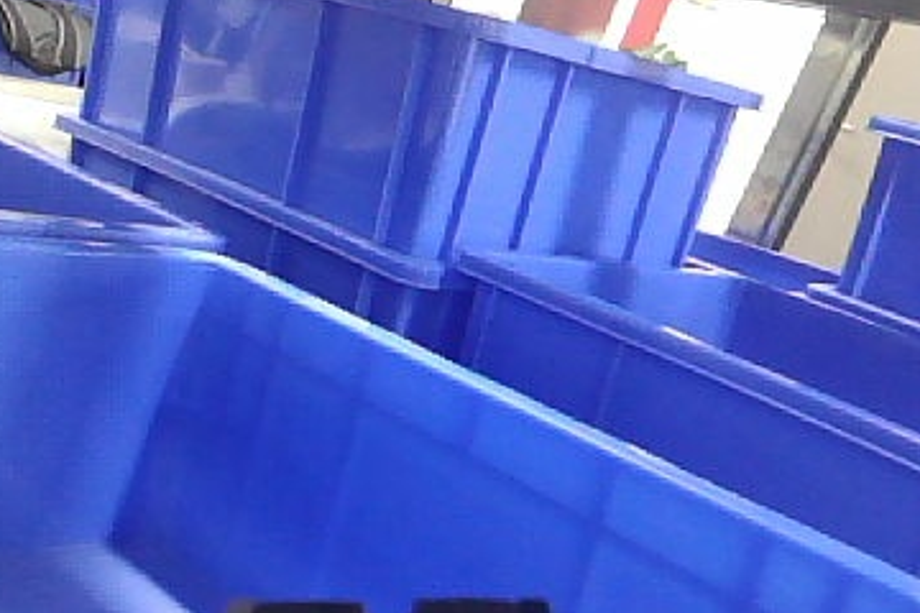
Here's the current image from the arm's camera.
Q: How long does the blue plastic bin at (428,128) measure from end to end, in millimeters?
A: ~483 millimeters
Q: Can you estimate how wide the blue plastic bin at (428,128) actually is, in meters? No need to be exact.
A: ~0.15 meters
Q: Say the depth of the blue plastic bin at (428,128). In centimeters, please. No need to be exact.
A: ~78 centimeters
